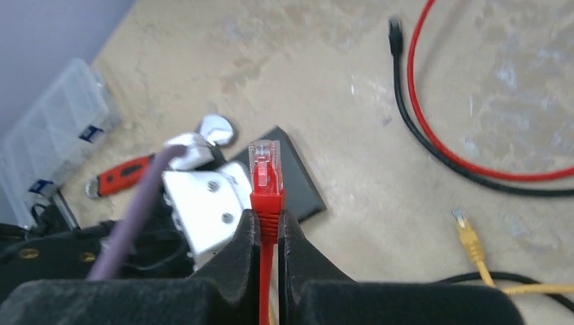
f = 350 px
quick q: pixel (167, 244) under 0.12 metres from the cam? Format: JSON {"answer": false}
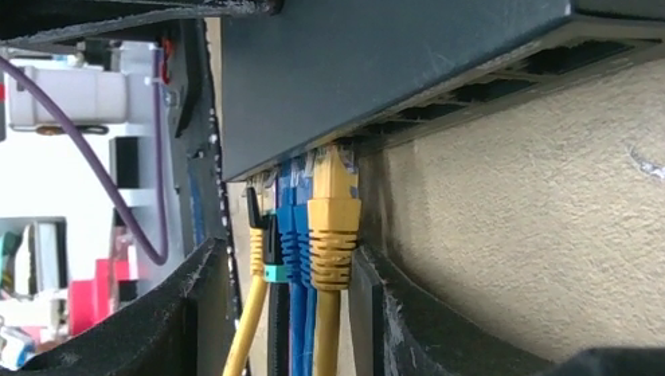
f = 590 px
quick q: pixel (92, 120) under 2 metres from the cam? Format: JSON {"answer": true}
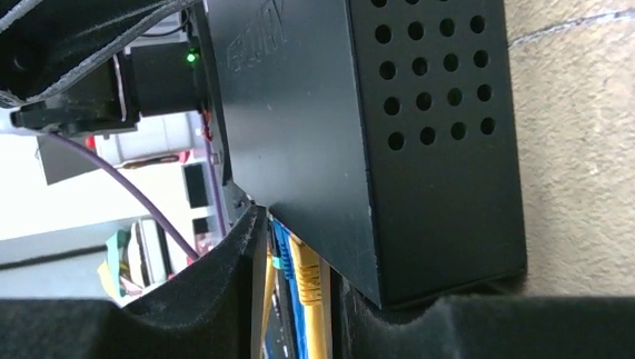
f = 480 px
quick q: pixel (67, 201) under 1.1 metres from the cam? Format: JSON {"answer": false}
